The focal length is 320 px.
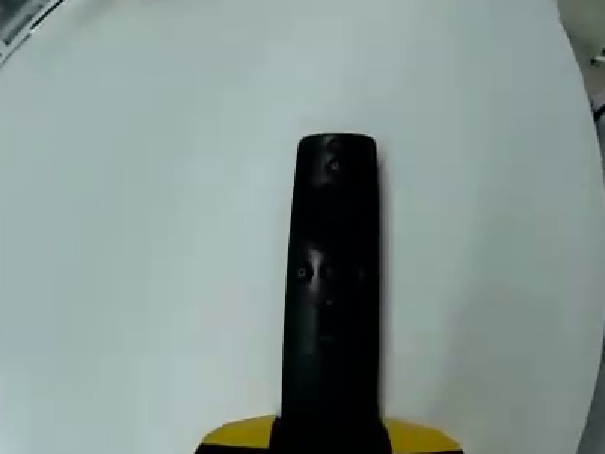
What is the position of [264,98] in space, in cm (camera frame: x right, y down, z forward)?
(-2.3, -7.5, 17.6)

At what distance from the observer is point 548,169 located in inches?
5.43

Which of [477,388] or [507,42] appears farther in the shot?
[507,42]

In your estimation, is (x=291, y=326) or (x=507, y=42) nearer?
(x=291, y=326)

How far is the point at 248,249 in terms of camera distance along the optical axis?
5.69 inches

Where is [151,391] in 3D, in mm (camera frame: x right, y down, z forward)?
(-75, 76, 127)

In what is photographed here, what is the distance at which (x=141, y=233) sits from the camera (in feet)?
0.516

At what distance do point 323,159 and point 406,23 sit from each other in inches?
5.97

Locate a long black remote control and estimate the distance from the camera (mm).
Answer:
(334, 294), 113 mm

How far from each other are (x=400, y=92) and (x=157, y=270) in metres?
0.162

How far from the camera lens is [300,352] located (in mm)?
109

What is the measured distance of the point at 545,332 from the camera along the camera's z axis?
4.33 inches

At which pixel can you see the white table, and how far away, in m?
(109,219), 0.165 m

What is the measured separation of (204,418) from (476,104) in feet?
0.716

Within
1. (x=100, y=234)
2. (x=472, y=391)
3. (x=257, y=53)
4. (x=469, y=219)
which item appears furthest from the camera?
(x=257, y=53)

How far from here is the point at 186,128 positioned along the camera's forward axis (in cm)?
17.8

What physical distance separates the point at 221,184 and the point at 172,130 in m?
0.058

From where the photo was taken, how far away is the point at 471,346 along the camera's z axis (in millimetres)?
115

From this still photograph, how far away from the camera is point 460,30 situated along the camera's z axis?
0.606 ft
